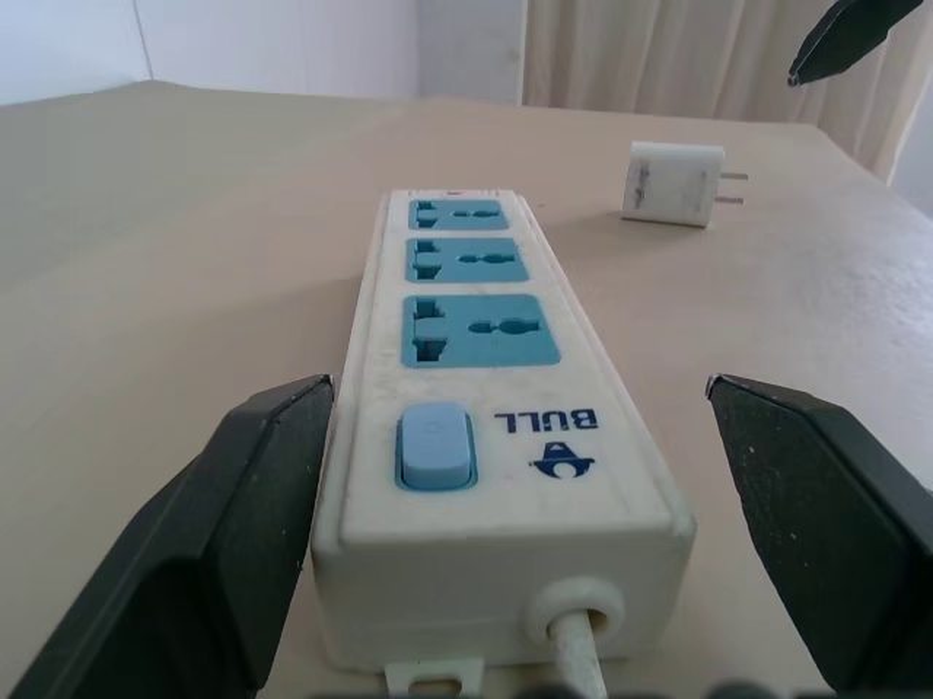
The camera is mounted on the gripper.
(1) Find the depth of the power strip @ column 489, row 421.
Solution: 104 millimetres
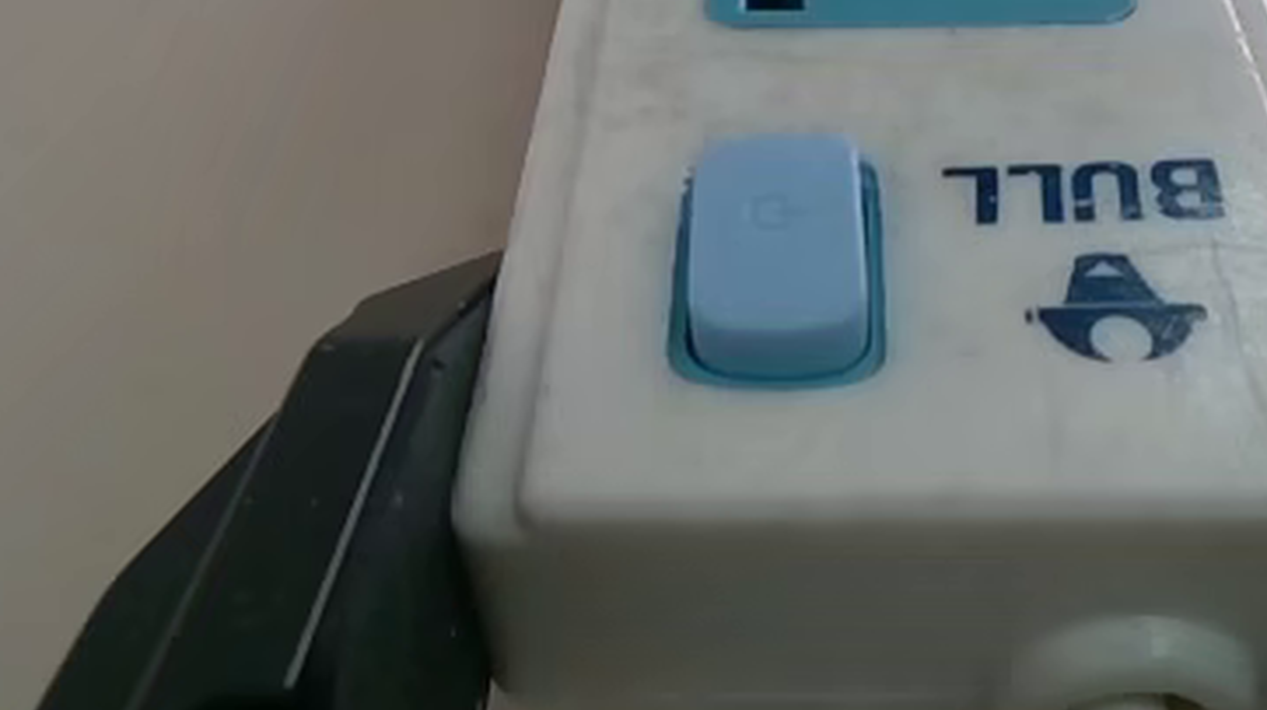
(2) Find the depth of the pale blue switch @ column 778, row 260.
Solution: 82 millimetres
